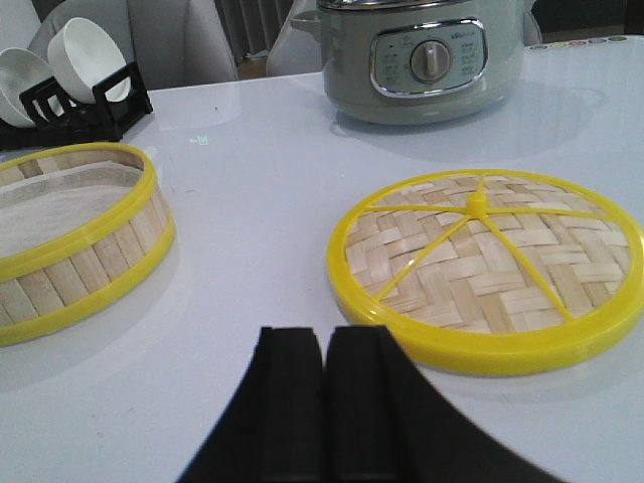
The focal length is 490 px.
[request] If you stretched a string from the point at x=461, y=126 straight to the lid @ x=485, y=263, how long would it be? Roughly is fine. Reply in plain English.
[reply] It's about 0.30 meters.
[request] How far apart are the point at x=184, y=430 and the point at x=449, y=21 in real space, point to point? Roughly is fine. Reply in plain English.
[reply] Just about 0.44 meters.
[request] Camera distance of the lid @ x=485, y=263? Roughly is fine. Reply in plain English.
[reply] Roughly 0.32 meters from the viewpoint.
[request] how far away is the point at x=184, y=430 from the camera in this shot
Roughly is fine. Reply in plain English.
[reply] Maybe 0.29 meters.
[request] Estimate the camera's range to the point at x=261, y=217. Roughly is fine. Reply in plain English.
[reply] Somewhere near 0.47 meters.
